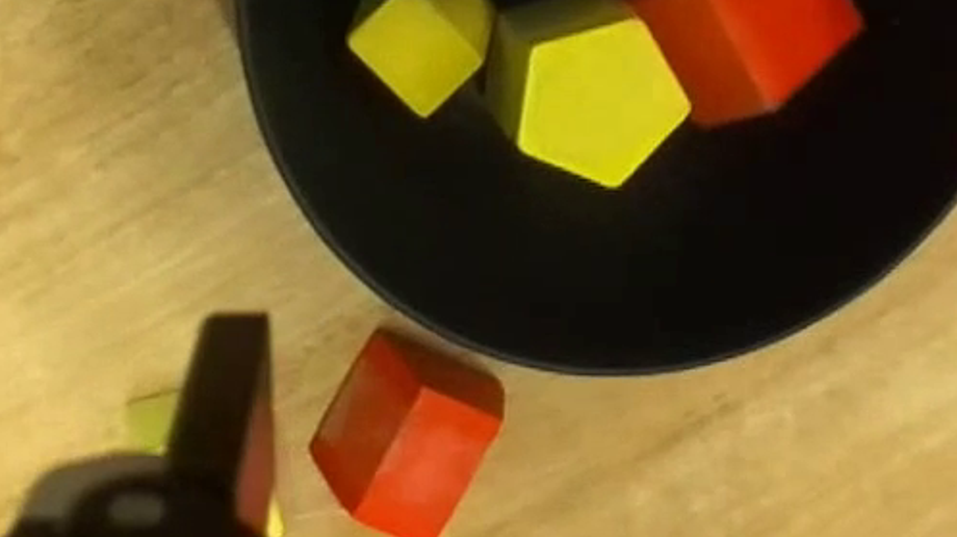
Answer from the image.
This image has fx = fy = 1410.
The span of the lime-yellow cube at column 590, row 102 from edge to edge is 4 centimetres.
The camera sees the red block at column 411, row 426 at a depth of 34 centimetres.
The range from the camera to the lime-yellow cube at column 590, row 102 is 31 centimetres.
